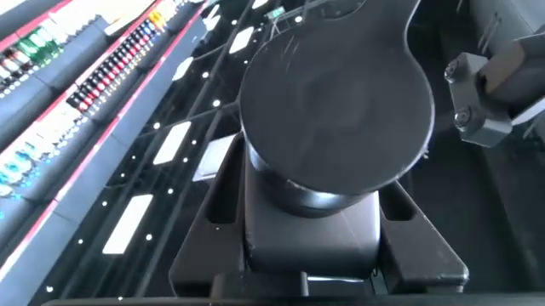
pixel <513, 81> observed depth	21.4 cm
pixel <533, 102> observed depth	21.6 cm
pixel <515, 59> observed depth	21.1 cm
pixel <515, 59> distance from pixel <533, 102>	3.8 cm
